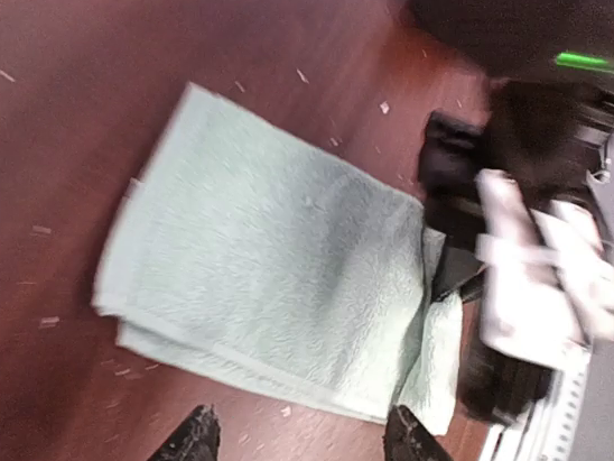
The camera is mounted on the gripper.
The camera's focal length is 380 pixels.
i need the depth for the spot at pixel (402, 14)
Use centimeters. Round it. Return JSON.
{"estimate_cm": 33}
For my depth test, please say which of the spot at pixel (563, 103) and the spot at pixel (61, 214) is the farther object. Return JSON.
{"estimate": "spot at pixel (61, 214)"}
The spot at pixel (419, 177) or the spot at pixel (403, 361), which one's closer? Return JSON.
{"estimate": "spot at pixel (419, 177)"}
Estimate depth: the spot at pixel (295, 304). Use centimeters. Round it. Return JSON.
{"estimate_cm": 20}
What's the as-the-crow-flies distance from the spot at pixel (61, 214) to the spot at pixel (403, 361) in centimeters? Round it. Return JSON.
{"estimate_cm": 21}
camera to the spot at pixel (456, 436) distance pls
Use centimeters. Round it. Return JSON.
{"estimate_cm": 22}
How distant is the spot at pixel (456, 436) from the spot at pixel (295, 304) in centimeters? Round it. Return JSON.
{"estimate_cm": 15}
